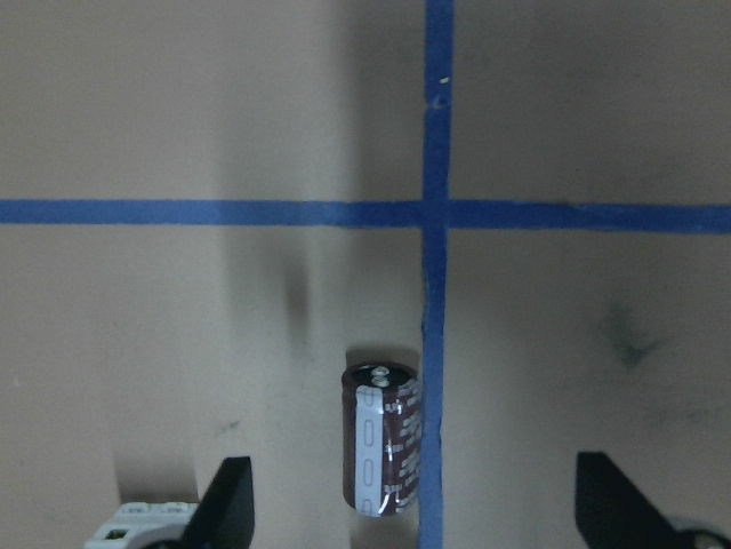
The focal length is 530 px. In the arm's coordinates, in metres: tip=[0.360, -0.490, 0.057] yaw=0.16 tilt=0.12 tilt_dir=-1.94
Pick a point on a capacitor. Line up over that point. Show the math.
Capacitor: pixel (383, 439)
Going straight down, the gripper lands at: (407, 409)
Error right in the image ≈ -0.010 m
Error up in the image ≈ -0.011 m
Image right, in the arm's axes = (cos(yaw), sin(yaw)) = (cos(0.16), sin(0.16)) = (0.987, 0.159)
Image up, in the arm's axes = (-sin(yaw), cos(yaw)) = (-0.159, 0.987)
Move = error right × image right + error up × image up = -0.010 × (0.987, 0.159) + (-0.011) × (-0.159, 0.987) = (-0.008, -0.012) m
Target = tip + move = (0.360, -0.490) + (-0.008, -0.012) = (0.352, -0.502) m
Length of the move = √((-0.008)² + (-0.012)²) = 0.014 m
Lined up to begin with (within 0.02 m)? 0.014 < 0.02, so yes
